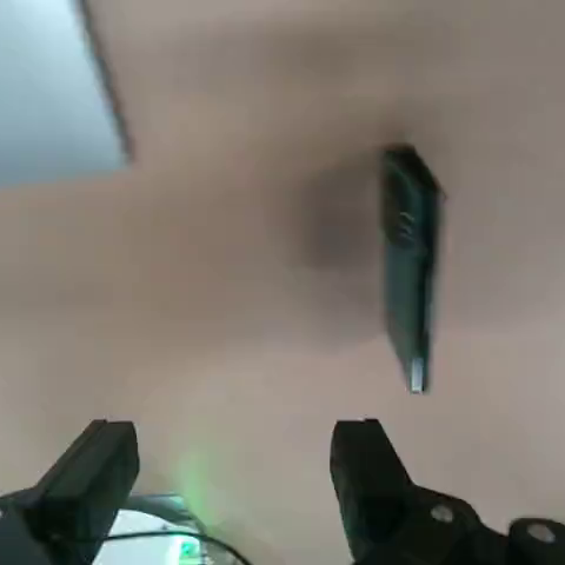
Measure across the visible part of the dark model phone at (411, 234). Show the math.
Physical span ≈ 16.4 cm
Opposite edges: (411, 147), (411, 391)
Apparent span = 391 - 147 = 244 px
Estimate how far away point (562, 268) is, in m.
0.34
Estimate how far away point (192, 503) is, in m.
0.53
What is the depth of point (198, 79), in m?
0.26
